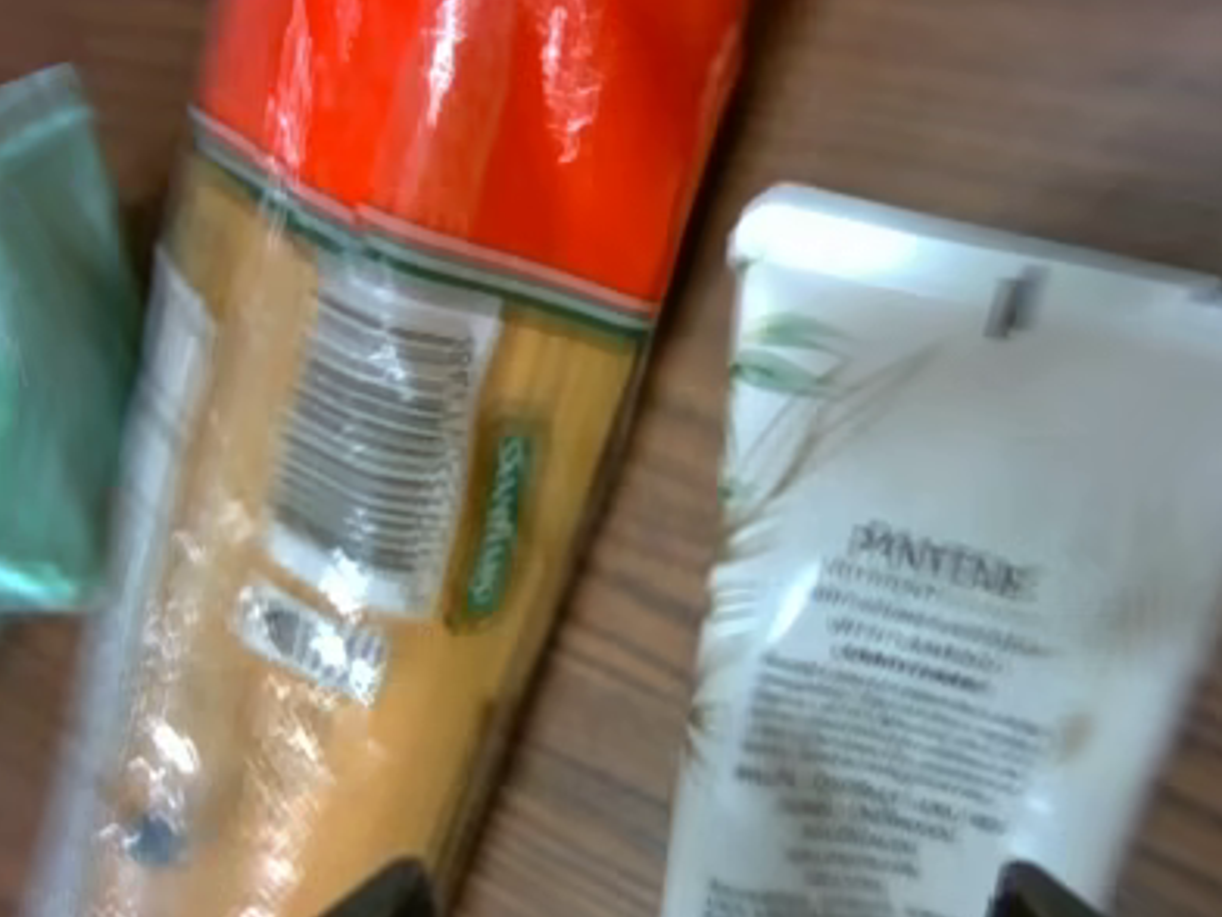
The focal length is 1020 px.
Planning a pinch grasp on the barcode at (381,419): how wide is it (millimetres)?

I'd put it at 23 mm.

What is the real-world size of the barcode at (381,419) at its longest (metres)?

Best guess, 0.039 m.

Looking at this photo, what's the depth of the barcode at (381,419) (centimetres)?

Roughly 13.1 cm from the viewpoint.

